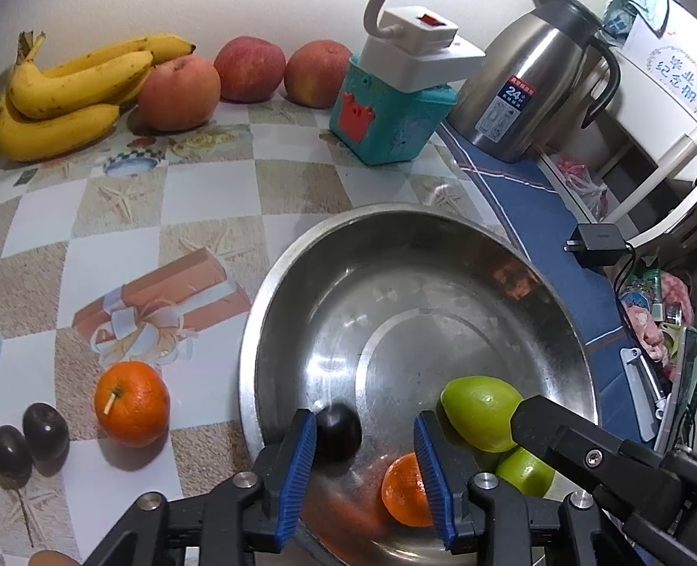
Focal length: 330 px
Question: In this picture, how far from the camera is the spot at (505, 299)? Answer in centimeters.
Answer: Around 22.6cm.

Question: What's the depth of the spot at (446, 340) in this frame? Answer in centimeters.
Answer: Around 20.0cm.

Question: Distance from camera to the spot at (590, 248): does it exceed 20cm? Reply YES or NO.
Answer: YES.

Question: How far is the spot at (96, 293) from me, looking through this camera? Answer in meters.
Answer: Around 0.145m.

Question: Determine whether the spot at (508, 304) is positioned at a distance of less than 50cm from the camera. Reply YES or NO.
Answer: YES.

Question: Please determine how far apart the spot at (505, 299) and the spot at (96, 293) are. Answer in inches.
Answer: Around 10.7in.

